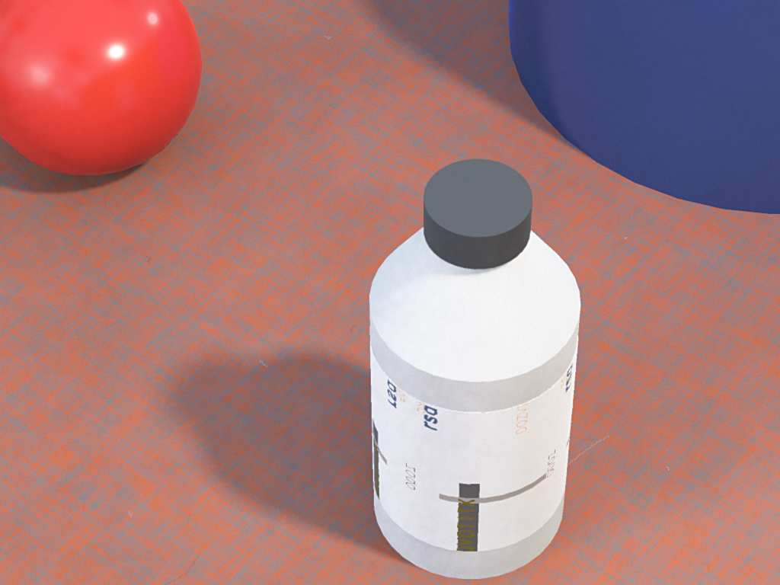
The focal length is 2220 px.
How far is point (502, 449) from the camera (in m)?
0.647
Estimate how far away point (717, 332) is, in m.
0.761
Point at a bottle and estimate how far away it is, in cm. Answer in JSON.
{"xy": [472, 378], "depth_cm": 62.2}
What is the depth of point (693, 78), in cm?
75.8
